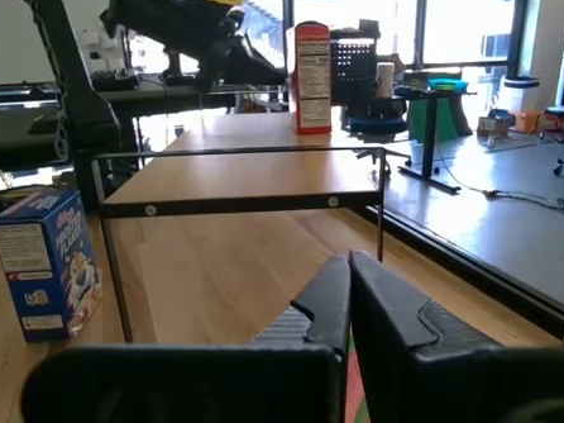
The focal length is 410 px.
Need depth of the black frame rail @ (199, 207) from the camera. 28.8 cm
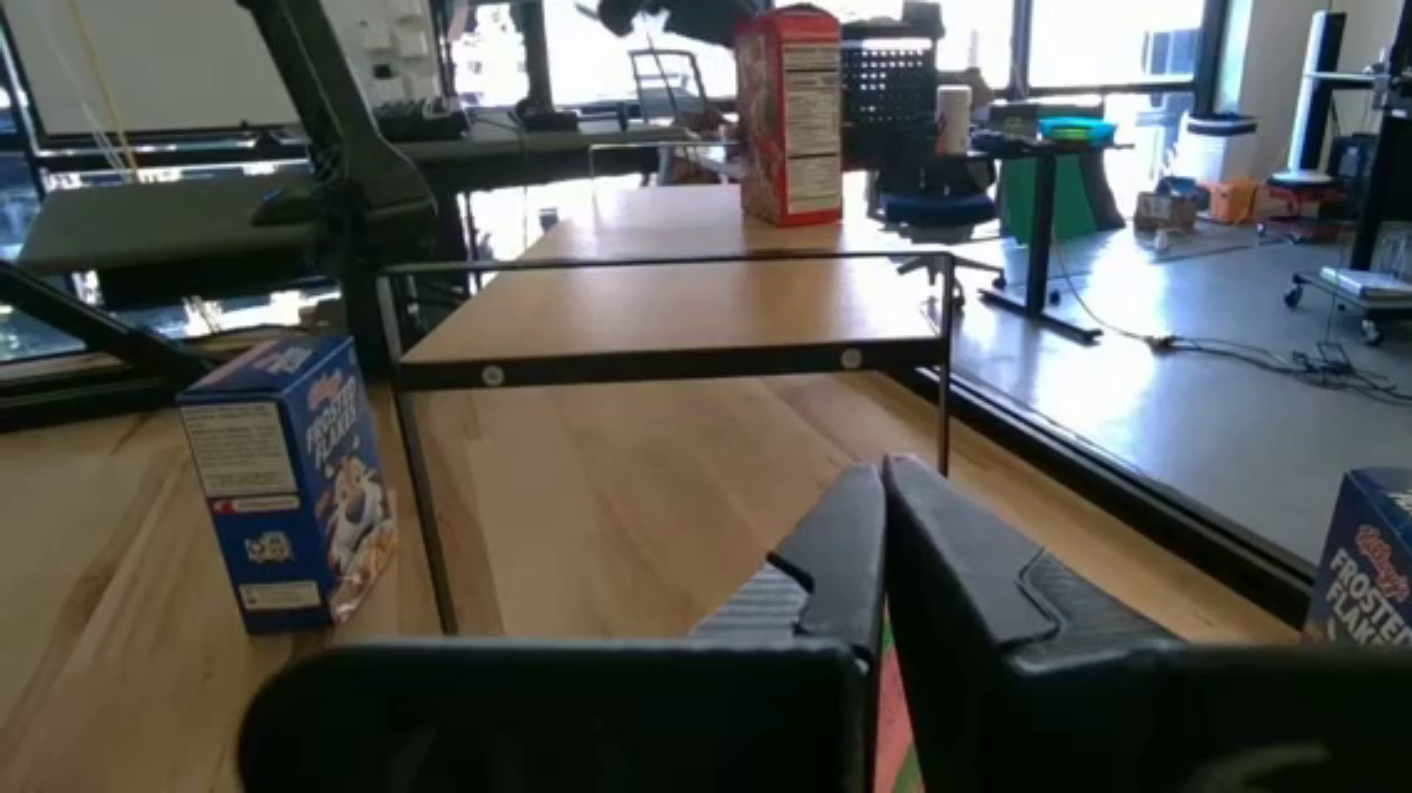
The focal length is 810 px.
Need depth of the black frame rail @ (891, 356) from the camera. 29.4 cm
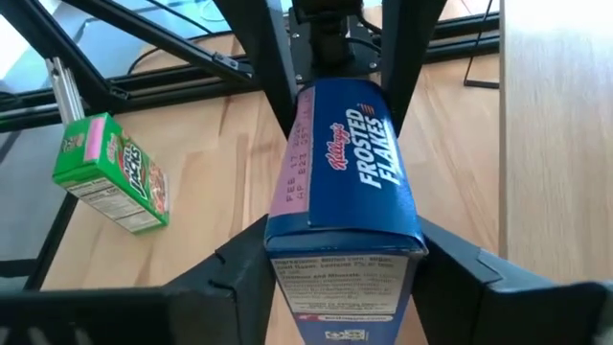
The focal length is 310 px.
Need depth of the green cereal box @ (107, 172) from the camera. 27.5 cm
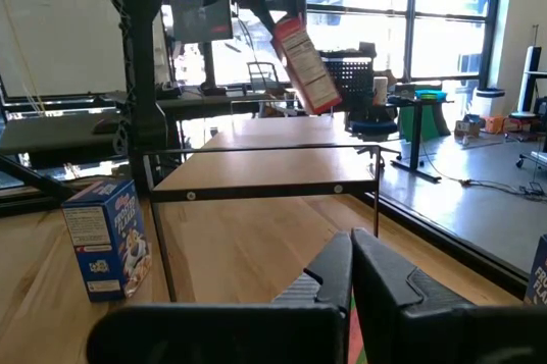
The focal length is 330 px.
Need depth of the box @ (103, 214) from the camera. 33.3 cm
